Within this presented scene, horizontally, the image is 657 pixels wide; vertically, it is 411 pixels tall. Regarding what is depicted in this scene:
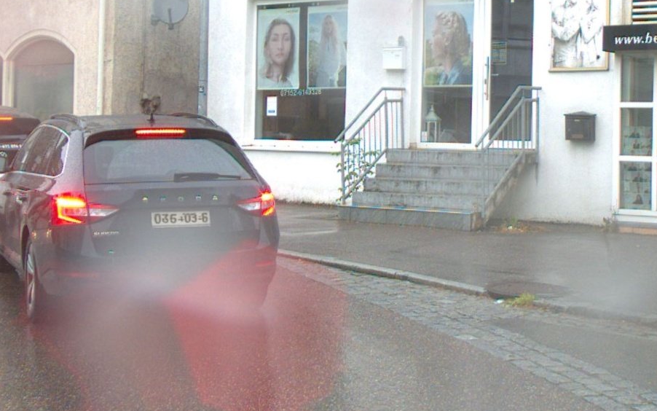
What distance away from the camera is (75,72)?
879 inches

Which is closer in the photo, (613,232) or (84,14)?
(613,232)

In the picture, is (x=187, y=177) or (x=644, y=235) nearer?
(x=187, y=177)

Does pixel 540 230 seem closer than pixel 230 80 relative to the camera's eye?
Yes

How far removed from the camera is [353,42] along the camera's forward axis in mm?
18180

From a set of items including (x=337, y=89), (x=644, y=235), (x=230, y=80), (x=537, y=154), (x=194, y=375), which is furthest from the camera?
(x=230, y=80)

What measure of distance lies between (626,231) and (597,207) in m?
0.77

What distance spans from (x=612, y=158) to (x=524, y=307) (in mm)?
6445

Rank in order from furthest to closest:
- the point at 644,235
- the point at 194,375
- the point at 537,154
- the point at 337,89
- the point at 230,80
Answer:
1. the point at 230,80
2. the point at 337,89
3. the point at 537,154
4. the point at 644,235
5. the point at 194,375

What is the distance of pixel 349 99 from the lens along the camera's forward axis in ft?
59.6

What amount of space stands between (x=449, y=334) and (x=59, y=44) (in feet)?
54.0

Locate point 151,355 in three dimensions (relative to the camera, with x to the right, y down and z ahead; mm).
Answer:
(-1185, 951, 8049)

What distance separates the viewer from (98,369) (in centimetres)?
800

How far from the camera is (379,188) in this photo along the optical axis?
16630 mm

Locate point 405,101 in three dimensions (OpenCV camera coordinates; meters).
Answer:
(1.16, -1.48, 17.57)

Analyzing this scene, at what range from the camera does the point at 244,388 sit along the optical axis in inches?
331

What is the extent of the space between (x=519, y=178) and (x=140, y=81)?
887 centimetres

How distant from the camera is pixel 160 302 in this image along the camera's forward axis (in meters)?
8.14

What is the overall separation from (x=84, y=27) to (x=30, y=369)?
624 inches

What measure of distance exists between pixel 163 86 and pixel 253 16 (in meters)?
3.91

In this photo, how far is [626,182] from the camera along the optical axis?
49.9 feet

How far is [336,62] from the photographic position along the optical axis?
1882cm

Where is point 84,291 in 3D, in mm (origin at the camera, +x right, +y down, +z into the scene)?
(-1642, 544, 8095)
